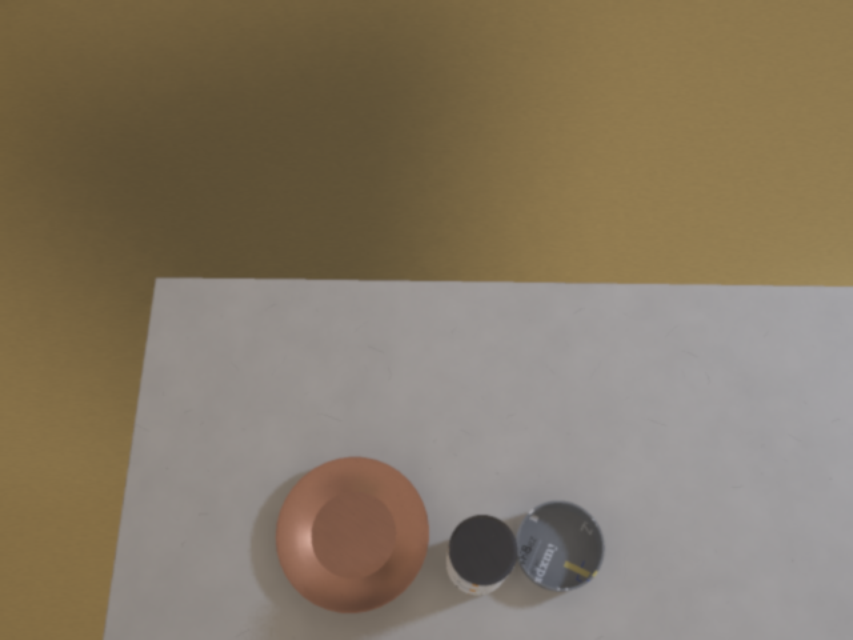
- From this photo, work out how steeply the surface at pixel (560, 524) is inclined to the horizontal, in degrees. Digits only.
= 0
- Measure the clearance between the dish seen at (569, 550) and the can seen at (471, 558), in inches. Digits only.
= 0.3
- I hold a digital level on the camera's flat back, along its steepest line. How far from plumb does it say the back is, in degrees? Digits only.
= 68
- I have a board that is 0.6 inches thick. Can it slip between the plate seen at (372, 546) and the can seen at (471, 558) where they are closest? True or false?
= true
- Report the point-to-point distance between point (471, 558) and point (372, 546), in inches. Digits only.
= 6.2
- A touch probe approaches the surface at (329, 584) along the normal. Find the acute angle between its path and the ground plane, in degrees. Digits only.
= 66
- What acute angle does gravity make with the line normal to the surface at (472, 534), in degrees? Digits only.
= 0
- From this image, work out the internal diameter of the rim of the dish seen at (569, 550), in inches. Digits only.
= 3.5
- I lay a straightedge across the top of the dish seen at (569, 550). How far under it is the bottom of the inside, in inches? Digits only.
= 1.0
